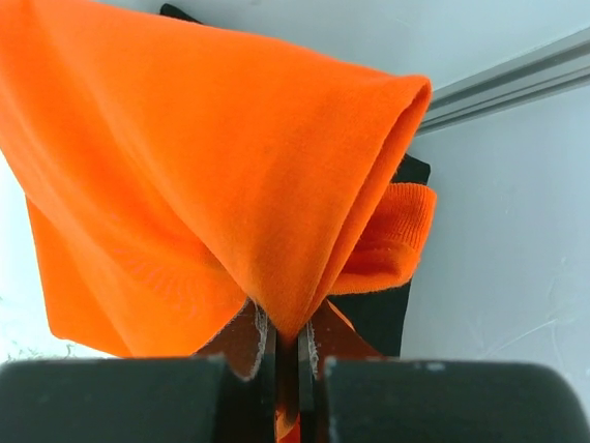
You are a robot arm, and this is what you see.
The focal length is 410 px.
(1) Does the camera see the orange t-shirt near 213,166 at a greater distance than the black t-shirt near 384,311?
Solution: No
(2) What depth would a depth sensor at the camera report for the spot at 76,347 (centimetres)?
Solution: 29.1 cm
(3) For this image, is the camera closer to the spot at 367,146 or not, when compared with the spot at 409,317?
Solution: Yes
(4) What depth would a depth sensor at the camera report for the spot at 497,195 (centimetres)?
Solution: 36.5 cm
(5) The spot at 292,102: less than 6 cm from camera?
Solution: No
